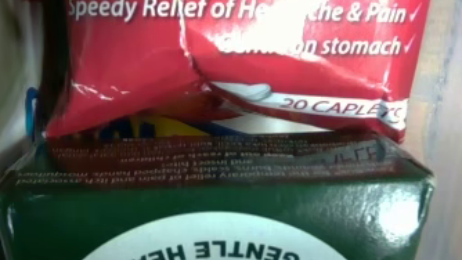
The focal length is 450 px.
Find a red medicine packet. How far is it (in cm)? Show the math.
Position in the image: (244, 13)
Endpoints: (67, 24), (422, 26)
Apparent size = sqrt((422 - 67)^2 + (26 - 24)^2) = 355 px
Actual size ≈ 5.7 cm
Distance = focal length * actual size / apparent size = 450 * 5.7 / 355 = 7.2 cm
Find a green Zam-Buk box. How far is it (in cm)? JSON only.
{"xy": [209, 253], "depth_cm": 6.5}
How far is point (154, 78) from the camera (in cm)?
7.2
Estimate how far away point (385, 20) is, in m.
0.071
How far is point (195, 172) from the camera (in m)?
0.066
